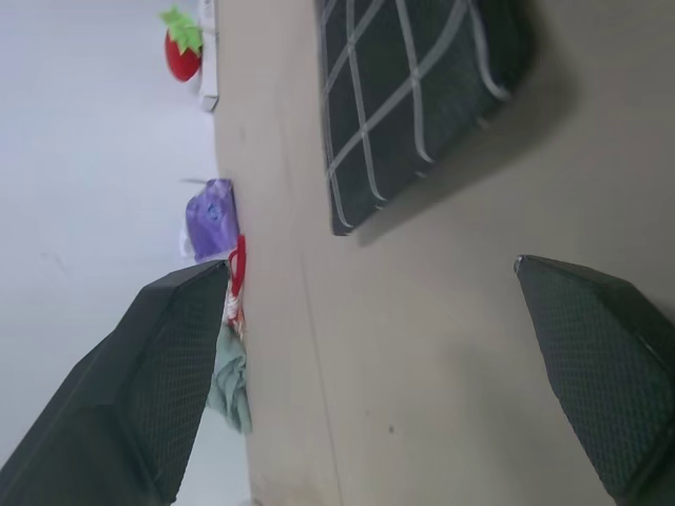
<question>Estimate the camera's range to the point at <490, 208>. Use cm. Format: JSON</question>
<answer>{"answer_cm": 12.2}</answer>
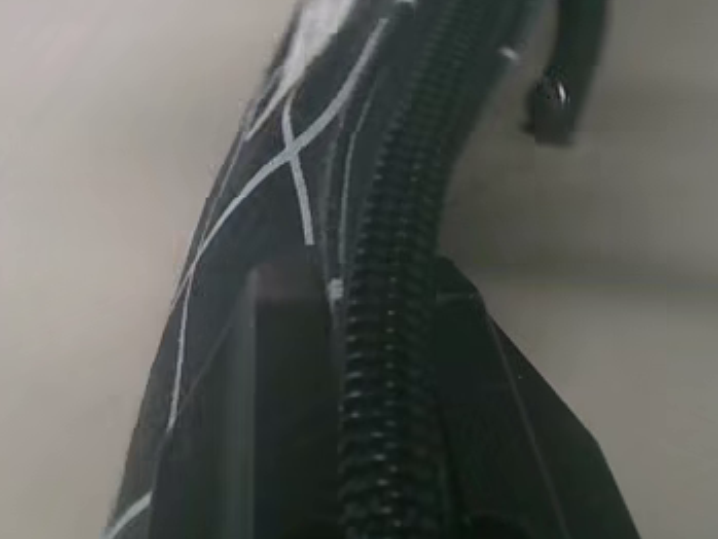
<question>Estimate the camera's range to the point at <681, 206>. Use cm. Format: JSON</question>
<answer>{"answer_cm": 15.8}</answer>
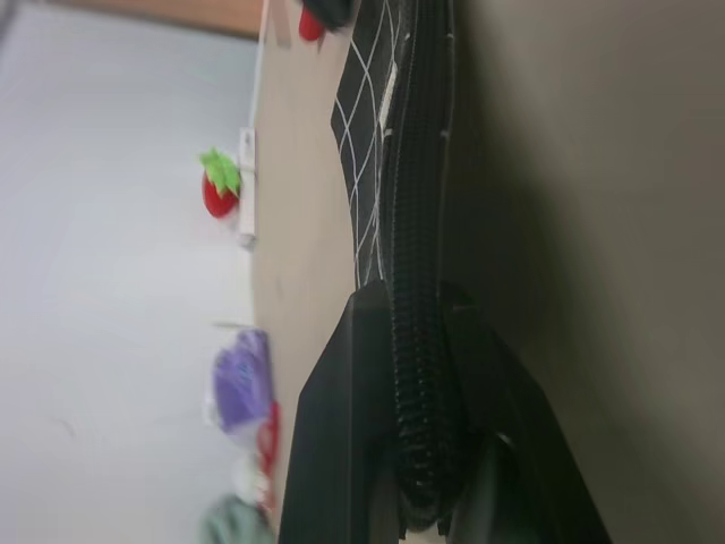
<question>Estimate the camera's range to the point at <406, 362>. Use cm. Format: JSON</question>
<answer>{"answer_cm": 6.3}</answer>
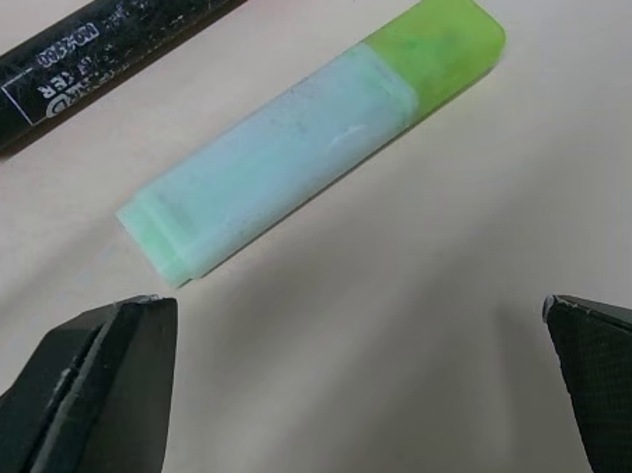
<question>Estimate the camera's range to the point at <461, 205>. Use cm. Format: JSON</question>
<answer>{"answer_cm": 13.6}</answer>
